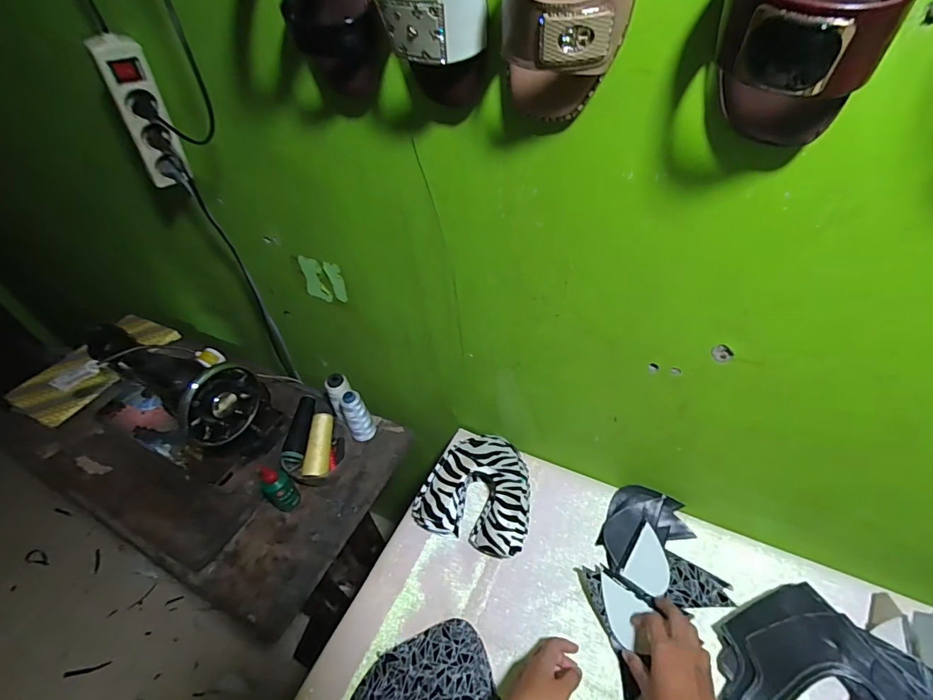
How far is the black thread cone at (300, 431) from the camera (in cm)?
78.9
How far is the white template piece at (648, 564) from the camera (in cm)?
63.6
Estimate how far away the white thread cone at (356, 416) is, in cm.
82.7
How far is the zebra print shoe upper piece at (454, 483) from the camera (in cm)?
72.5
